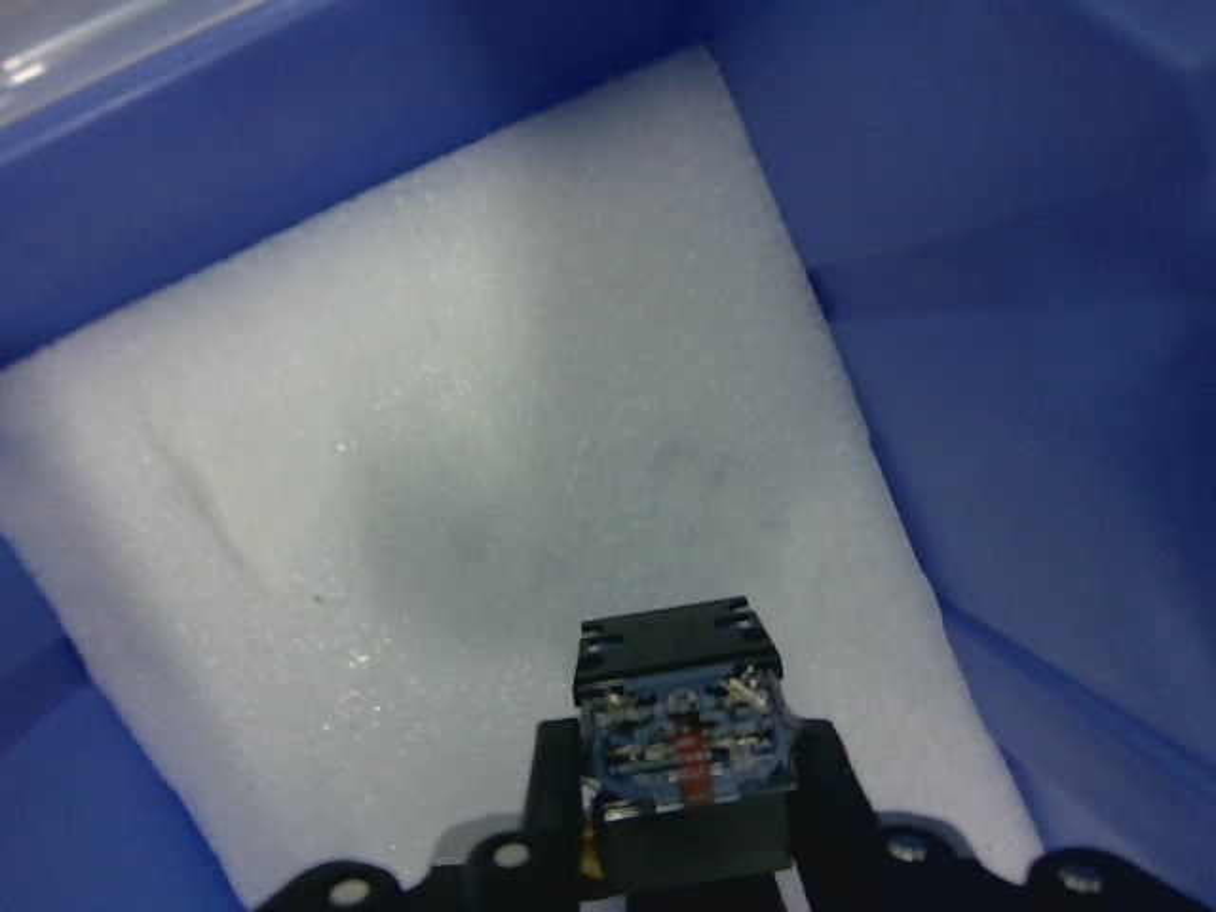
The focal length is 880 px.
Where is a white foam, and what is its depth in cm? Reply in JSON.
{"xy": [327, 493], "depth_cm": 18.5}
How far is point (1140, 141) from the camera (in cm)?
8.6
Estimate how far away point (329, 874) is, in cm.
10.5
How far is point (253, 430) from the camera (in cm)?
18.3
